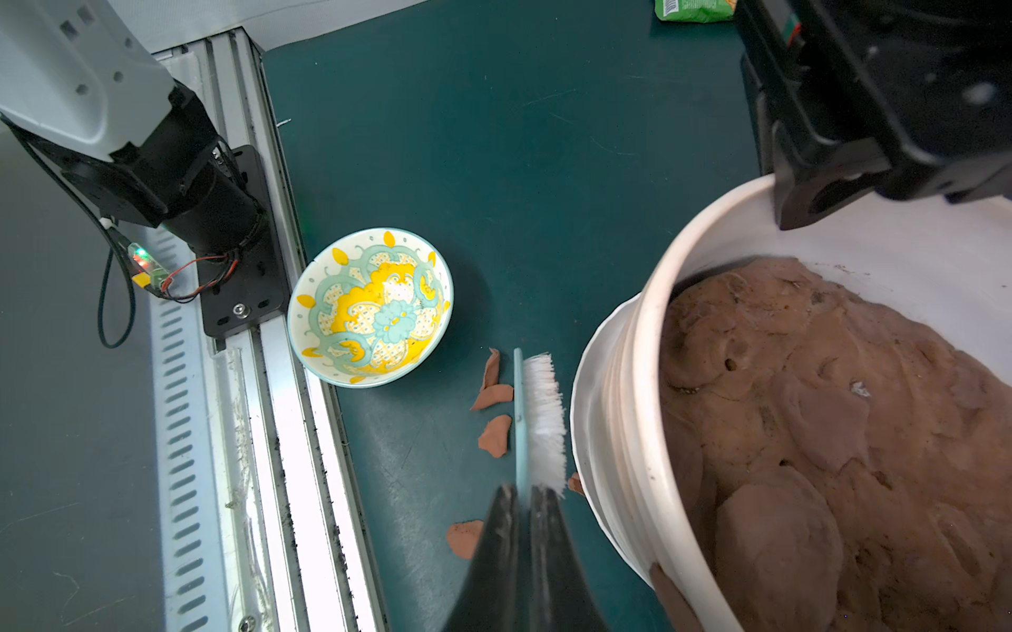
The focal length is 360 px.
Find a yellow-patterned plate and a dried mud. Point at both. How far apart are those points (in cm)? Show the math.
Yellow-patterned plate: pixel (296, 323), depth ~ 28.4 cm
Dried mud: pixel (493, 434), depth ~ 29.0 cm
Difference across the image ~ 17.9 cm
Depth difference = 29.0 - 28.4 = 0.6 cm
Straight-line distance = sqrt(difference across the image**2 + depth difference**2) = sqrt(17.9**2 + 0.6**2) = 17.9 cm
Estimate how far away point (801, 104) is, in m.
0.11
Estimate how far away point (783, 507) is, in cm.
14.2
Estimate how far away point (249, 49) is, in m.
0.49
